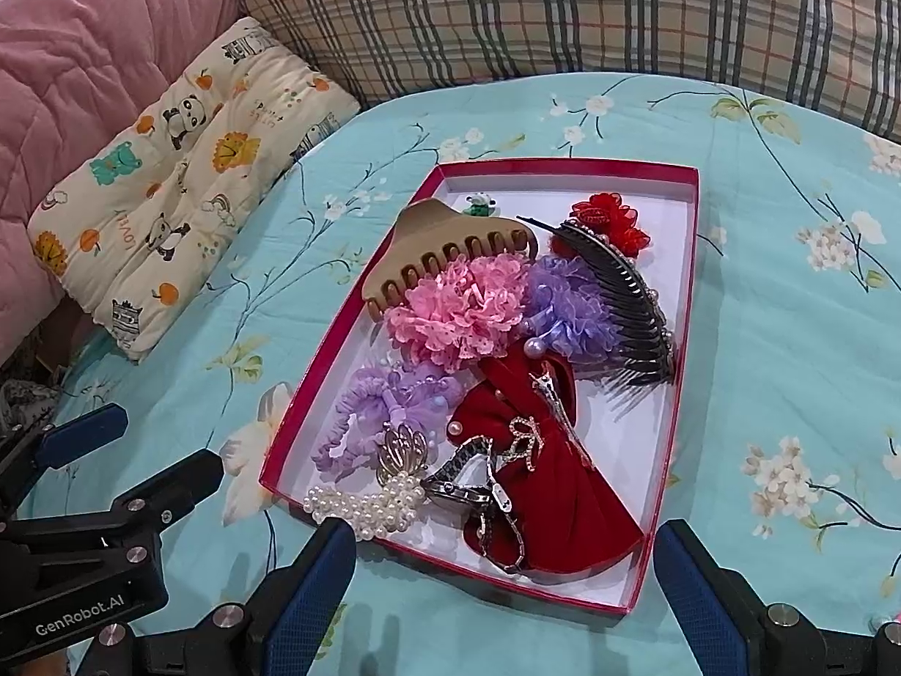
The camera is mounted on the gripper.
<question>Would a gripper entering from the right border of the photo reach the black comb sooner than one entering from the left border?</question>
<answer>yes</answer>
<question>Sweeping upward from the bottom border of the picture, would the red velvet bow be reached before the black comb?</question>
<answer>yes</answer>
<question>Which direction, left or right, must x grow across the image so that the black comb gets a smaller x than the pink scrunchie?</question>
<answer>left</answer>
